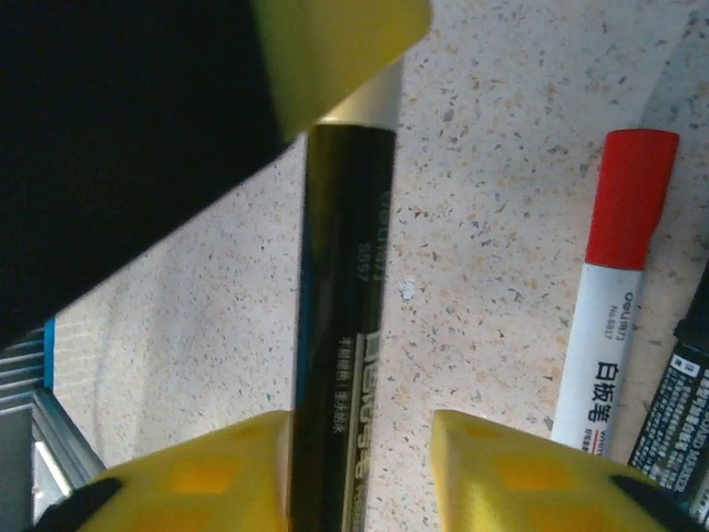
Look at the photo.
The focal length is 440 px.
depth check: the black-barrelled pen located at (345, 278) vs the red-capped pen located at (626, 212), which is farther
red-capped pen
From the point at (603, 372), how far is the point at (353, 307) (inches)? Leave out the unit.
4
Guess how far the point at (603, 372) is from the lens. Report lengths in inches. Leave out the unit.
5
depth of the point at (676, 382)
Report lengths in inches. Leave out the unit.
5
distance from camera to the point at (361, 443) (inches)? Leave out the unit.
3
